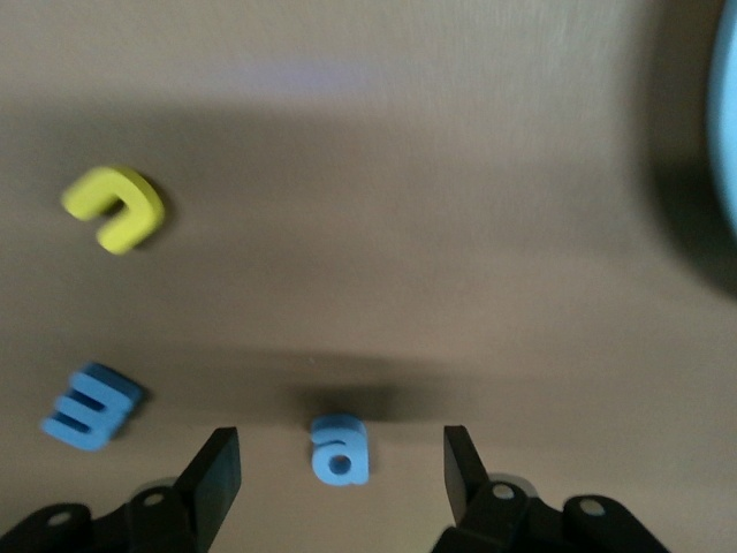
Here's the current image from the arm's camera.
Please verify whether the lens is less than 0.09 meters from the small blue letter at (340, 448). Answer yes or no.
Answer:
No.
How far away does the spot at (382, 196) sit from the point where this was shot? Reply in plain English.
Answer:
Close to 0.150 meters.
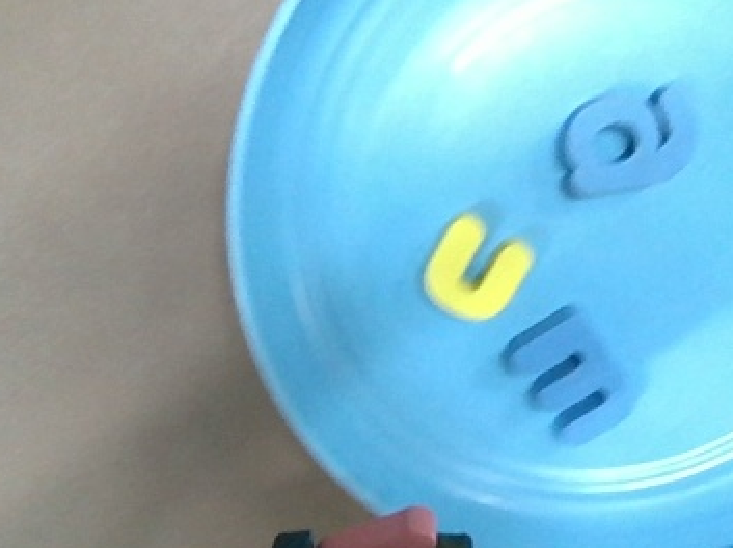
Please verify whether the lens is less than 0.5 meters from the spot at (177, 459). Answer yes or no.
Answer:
Yes.
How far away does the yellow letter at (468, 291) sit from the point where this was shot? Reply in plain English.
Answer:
Close to 0.209 meters.
